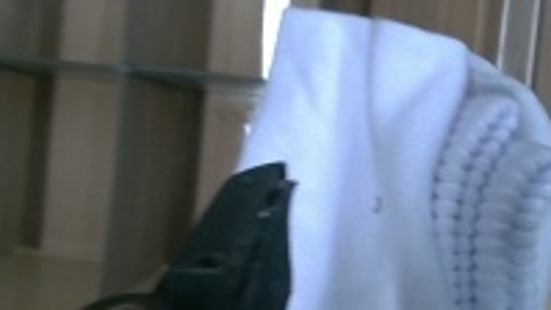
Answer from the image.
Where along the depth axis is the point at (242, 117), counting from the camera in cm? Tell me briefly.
Close to 23.1 centimetres.
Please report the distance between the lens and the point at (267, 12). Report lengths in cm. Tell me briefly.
Looks like 23.0 centimetres.
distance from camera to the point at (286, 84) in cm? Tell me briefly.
Its depth is about 12.0 centimetres.
